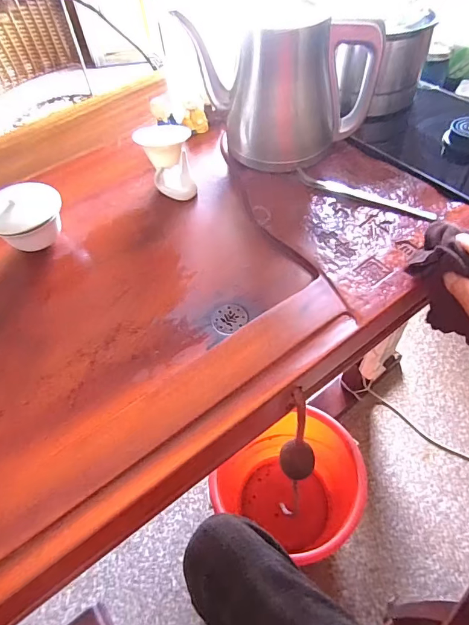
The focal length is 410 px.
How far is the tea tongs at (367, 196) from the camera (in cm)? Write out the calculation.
Opposite edges: (298, 175), (436, 220)
Actual size ≈ 17.5 cm
Size in pixels = √((436 − 298)² + (220 − 175)²) = 145 px
Depth = focal length × actual size / size in pixels = 410 × 17.5 / 145 = 49.5 cm
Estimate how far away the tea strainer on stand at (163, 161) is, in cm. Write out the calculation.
Opposite edges: (178, 124), (178, 201)
Actual size ≈ 9.4 cm
Size in pixels = 201 − 124 = 77 px
Depth = focal length × actual size / size in pixels = 410 × 9.4 / 77 = 50.1 cm
